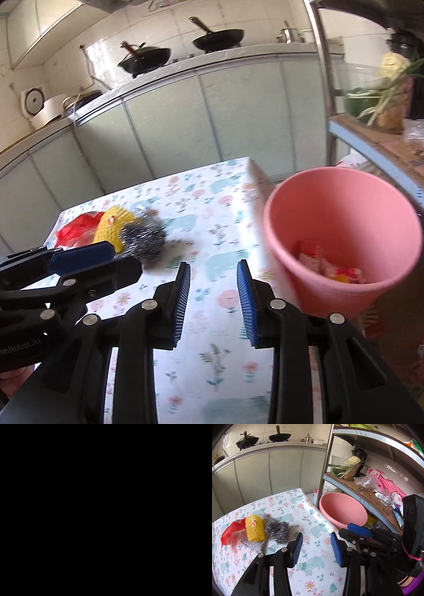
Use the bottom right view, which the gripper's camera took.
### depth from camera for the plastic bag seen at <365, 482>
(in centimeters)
38.5

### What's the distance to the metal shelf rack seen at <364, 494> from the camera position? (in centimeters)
40.5

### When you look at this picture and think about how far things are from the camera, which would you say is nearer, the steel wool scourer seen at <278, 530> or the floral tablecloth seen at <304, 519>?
steel wool scourer

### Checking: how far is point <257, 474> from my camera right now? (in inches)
24.1

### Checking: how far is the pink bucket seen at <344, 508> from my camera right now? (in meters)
0.445

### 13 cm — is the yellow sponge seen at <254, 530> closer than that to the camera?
No

